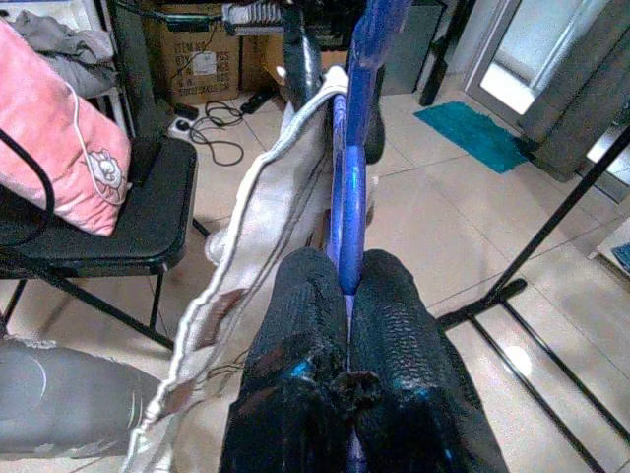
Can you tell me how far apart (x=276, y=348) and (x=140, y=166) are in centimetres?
88.4

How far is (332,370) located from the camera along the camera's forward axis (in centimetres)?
6.1

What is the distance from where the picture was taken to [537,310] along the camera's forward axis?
113.6cm

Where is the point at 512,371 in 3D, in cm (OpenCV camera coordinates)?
(50.6, 35.5, 100.4)

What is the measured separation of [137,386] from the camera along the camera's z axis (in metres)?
0.426

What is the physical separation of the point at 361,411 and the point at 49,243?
2.668ft

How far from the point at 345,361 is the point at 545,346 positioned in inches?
47.20

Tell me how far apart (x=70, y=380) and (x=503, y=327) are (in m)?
1.060

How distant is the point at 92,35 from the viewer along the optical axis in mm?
893

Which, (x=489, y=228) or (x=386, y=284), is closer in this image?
(x=386, y=284)

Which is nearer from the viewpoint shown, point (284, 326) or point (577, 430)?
point (284, 326)

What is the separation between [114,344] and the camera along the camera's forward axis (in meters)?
0.982

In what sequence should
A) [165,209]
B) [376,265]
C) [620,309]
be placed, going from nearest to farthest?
[376,265]
[165,209]
[620,309]

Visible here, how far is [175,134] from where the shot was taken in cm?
154.2

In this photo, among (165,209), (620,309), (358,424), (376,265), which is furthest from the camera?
(620,309)

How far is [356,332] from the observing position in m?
0.072

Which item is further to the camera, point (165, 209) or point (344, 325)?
point (165, 209)

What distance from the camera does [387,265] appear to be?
8.7 centimetres

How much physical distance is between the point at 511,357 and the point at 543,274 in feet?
1.134

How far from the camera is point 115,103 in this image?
1110 mm

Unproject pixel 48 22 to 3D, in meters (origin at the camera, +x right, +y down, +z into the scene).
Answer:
(-0.548, -0.435, 0.822)

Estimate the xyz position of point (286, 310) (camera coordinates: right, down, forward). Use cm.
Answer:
(-0.5, 1.4, 6.9)

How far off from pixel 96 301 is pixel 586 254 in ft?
4.745
